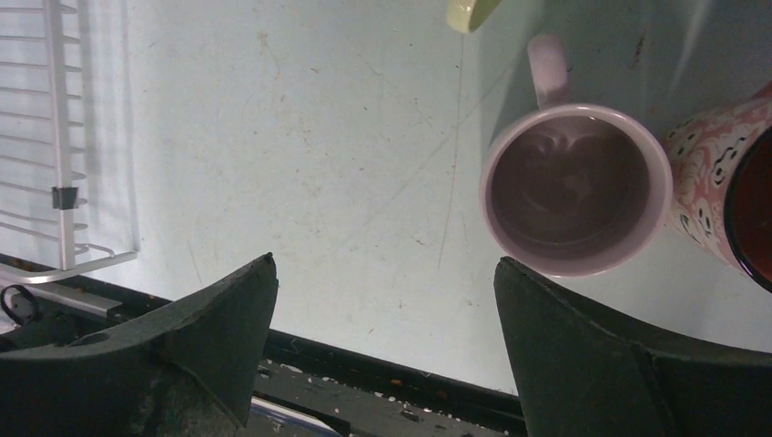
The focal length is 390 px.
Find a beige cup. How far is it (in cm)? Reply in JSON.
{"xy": [577, 181], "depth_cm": 27.2}
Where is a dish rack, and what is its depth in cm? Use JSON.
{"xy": [38, 152], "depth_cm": 44.3}
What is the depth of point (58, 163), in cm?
33.6
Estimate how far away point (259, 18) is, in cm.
32.7
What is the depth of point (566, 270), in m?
0.205
